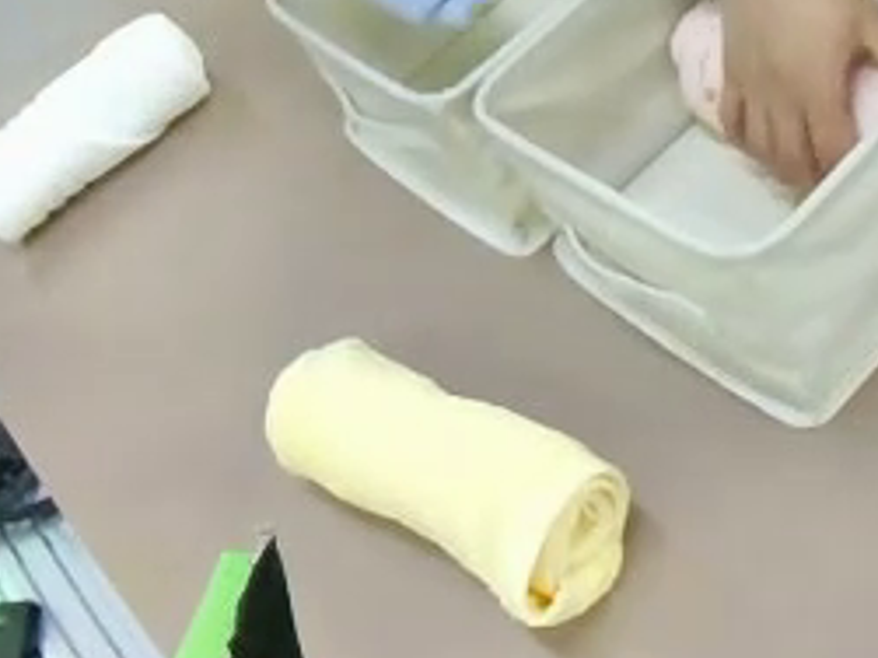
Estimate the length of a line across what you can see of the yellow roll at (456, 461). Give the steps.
Physical span ≈ 7.5 cm
Endpoints: (413, 530), (492, 406)
Span in pixels = √((492 − 413)² + (530 − 406)²) = 147 px
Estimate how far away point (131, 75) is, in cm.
94.9
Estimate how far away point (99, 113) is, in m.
0.943
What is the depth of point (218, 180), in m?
0.933
